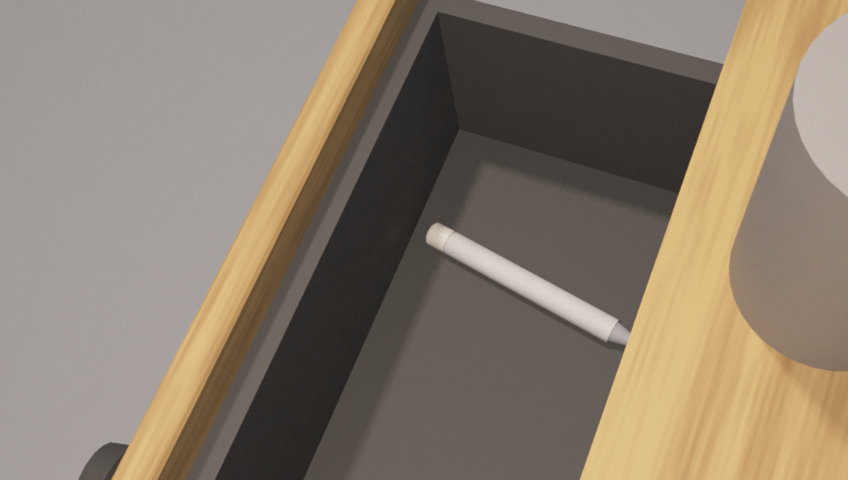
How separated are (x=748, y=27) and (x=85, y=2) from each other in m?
0.641

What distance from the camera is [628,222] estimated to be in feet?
1.272

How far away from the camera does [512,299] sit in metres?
0.381

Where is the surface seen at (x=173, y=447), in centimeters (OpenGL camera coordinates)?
(-6.8, -5.6, -27.3)

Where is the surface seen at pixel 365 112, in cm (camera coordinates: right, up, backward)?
(-1.9, 4.2, -33.0)

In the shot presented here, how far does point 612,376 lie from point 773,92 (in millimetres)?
130

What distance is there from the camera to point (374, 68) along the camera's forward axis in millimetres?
327

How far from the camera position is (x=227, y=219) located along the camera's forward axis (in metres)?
0.702

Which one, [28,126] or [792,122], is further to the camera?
[28,126]

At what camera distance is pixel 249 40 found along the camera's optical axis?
2.504ft

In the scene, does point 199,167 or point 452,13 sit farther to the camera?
point 199,167

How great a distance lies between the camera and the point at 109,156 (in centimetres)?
73.6

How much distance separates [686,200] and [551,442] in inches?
4.97

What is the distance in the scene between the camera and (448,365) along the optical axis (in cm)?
37.3

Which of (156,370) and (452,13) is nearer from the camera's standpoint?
(452,13)

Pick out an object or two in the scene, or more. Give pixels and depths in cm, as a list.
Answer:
- pen (527, 284): 37.3 cm

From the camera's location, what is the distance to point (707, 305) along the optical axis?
0.251m

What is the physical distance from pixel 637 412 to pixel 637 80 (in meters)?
0.132
